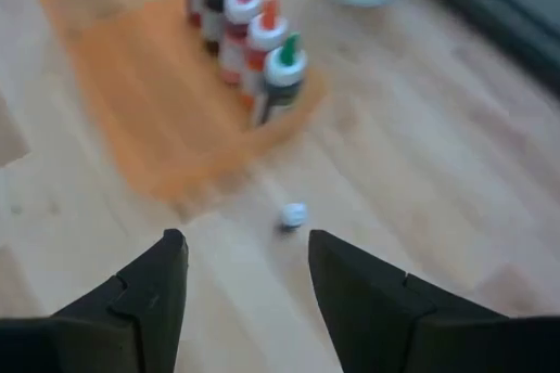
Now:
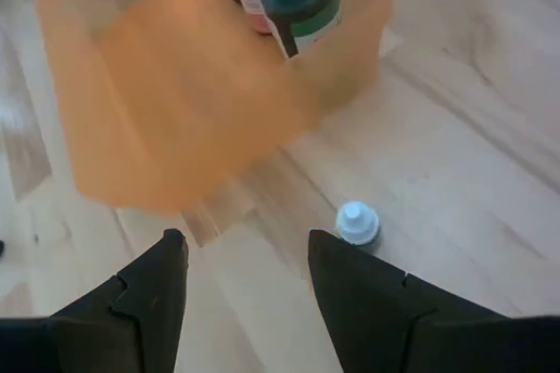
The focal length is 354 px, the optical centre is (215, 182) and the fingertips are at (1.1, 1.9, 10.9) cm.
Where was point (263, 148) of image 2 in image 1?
[231, 165]
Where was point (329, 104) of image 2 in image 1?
[273, 142]
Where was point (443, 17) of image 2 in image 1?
[332, 105]
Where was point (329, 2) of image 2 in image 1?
[298, 93]
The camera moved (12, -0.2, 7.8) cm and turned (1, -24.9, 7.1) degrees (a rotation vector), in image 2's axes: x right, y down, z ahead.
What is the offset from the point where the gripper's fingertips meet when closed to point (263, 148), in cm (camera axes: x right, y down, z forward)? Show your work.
Match in image 1: (231, 165)
Lens distortion: small
Without the rotation = (231, 165) rotated by (-1, 24.9, -7.1) degrees = (396, 157)
Disparity in x = 396 − 263 = 133 px
Pixels from centre = 396 − 215 = 181 px
Depth = (focal length × move right − pixels from centre × move ahead) ÷ disparity = (354 × 12 − 181 × 7.8) ÷ 133 = (4248 − 1411.8) ÷ 133 = 2836.2 ÷ 133 = 21.3 cm
Right of the camera = (x − centre x) × depth ÷ focal length = (263 − 215) × 21.3 ÷ 354 = 2.9 cm
Down from the camera = (y − centre y) × depth ÷ focal length = (148 − 182) × 21.3 ÷ 354 = -2.0 cm
From the fingertips = (right, down, depth) − fingertips = (2.9, -2.0, 21.3) − (1.1, 1.9, 10.9) = (1.8, -3.9, 10.4) cm
Between the fingers? no
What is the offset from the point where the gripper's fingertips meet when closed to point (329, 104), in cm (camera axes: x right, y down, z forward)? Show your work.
Match in image 1: (273, 142)
Lens distortion: small
Without the rotation = (273, 142) rotated by (-1, 24.9, -7.1) degrees = (448, 122)
Disparity in x = 448 − 329 = 119 px
Pixels from centre = 448 − 215 = 233 px
Depth = (focal length × move right − pixels from centre × move ahead) ÷ disparity = (354 × 12 − 233 × 7.8) ÷ 119 = (4248 − 1817.4) ÷ 119 = 2430.6 ÷ 119 = 20.4 cm
Right of the camera = (x − centre x) × depth ÷ focal length = (329 − 215) × 20.4 ÷ 354 = 6.6 cm
Down from the camera = (y − centre y) × depth ÷ focal length = (104 − 182) × 20.4 ÷ 354 = -4.5 cm
From the fingertips = (right, down, depth) − fingertips = (6.6, -4.5, 20.4) − (1.1, 1.9, 10.9) = (5.5, -6.4, 9.5) cm
Between the fingers? no
